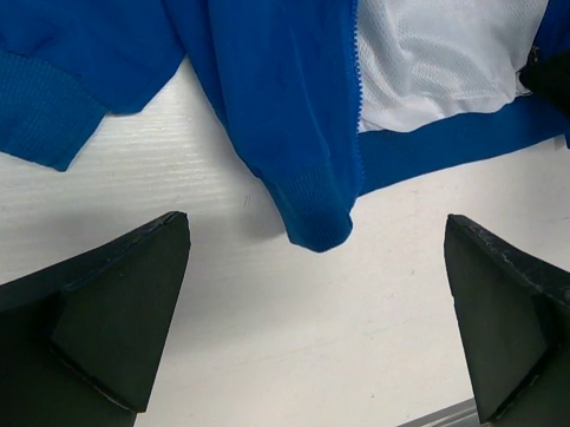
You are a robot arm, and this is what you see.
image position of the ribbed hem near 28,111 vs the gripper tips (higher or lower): higher
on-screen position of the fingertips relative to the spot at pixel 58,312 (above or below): above
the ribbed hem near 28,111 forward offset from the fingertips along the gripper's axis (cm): 6.4
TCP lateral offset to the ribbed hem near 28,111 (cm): left 12.6
